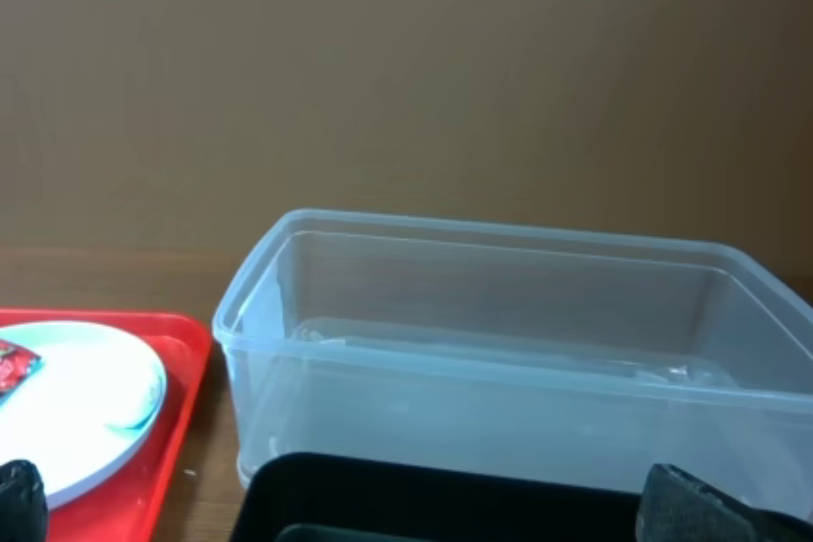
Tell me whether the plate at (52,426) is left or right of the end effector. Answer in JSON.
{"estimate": "left"}
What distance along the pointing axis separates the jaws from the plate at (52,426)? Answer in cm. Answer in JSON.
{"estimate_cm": 23.1}
